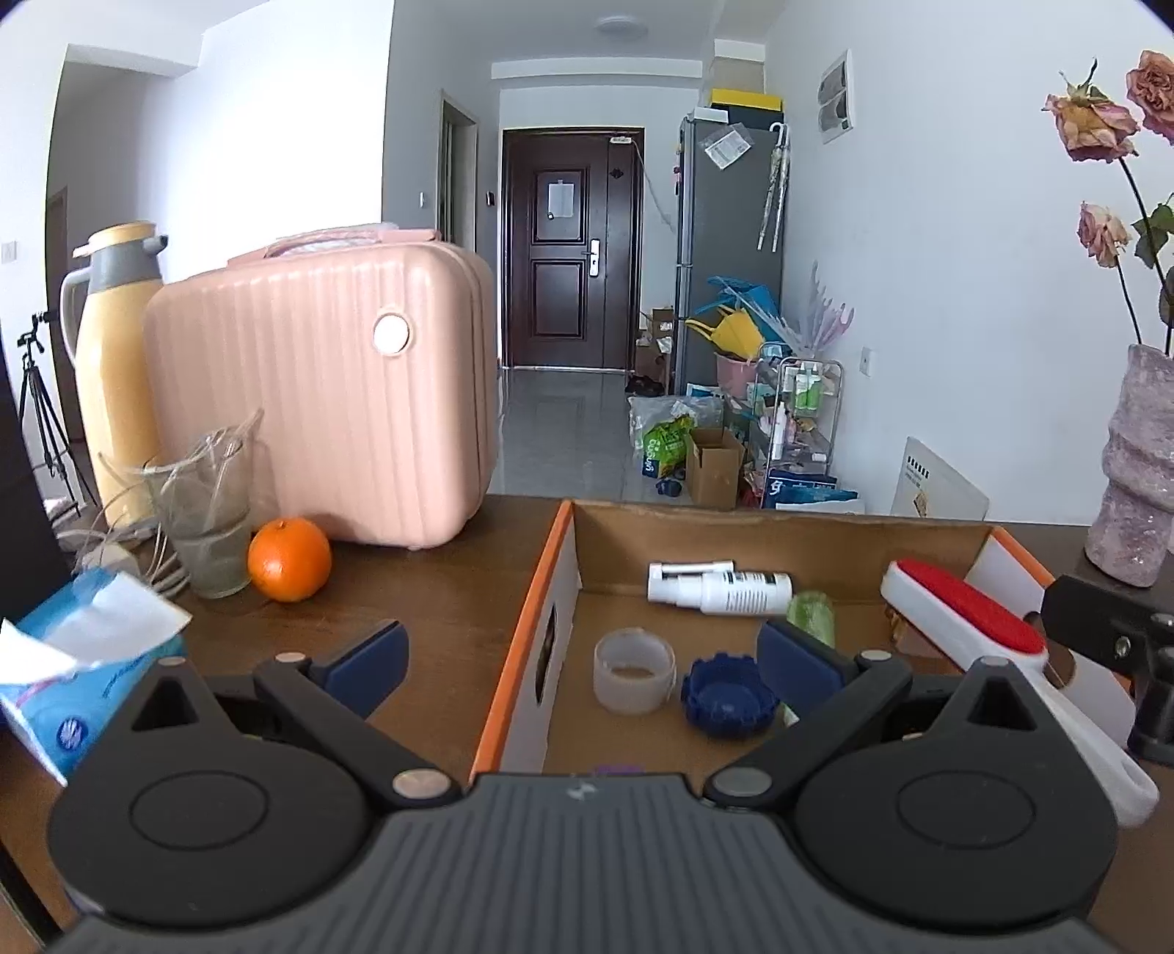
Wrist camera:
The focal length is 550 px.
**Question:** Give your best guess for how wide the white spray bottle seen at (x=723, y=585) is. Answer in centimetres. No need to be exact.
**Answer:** 4 cm

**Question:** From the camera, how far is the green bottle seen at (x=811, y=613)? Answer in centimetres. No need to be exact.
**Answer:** Somewhere near 31 cm.

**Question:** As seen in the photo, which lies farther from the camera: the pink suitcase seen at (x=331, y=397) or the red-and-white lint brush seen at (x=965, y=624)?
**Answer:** The pink suitcase is more distant.

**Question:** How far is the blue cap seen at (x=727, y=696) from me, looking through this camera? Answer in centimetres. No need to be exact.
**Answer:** Somewhere near 27 cm.

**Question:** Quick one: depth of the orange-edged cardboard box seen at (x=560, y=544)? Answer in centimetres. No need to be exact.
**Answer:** 31 cm, roughly.

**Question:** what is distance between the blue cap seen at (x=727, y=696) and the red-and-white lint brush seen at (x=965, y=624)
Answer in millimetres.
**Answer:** Around 132 mm.

